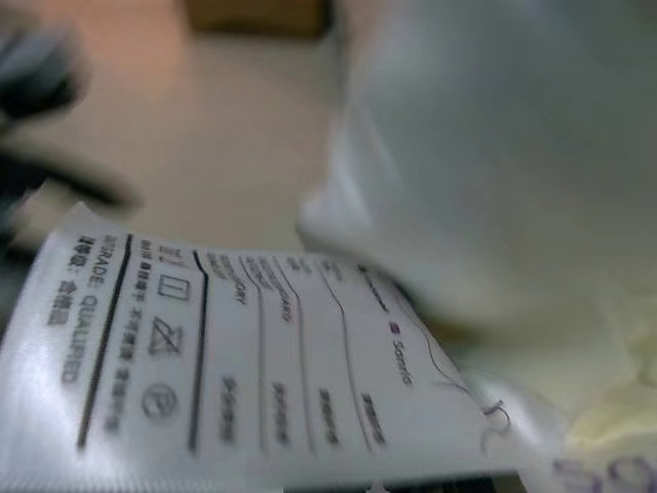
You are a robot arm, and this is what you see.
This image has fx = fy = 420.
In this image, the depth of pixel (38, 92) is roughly 22.1 centimetres.
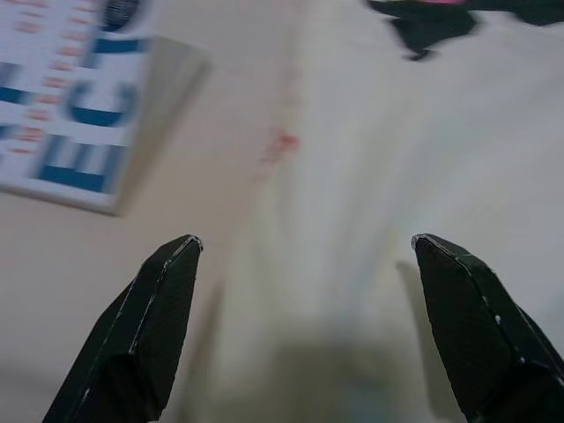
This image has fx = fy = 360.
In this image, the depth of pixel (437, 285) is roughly 9.4 centimetres.
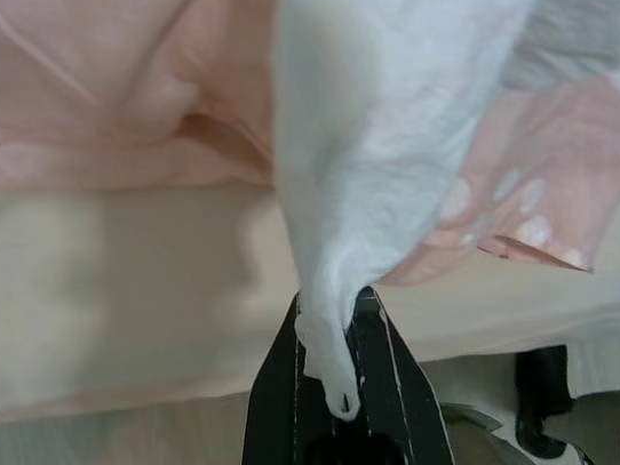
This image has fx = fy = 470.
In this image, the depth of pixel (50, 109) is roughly 14.2 centimetres.
